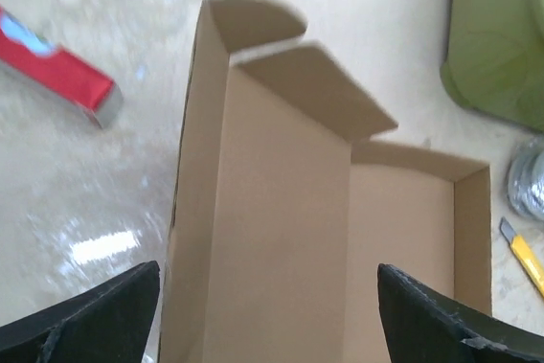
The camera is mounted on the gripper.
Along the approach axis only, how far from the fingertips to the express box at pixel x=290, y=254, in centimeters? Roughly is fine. 9
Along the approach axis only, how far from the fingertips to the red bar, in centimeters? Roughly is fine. 23
